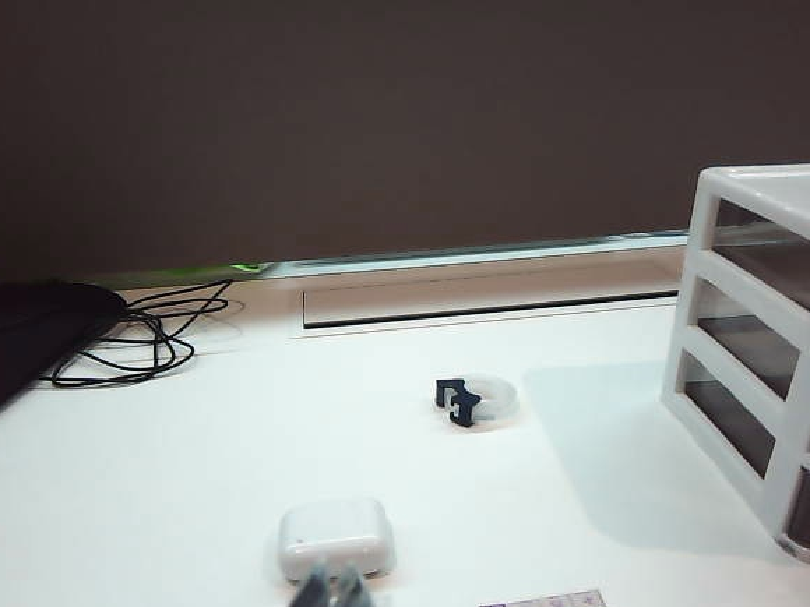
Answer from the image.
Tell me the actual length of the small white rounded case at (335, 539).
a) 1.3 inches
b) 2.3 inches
b)
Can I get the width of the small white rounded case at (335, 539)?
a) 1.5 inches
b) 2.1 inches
a)
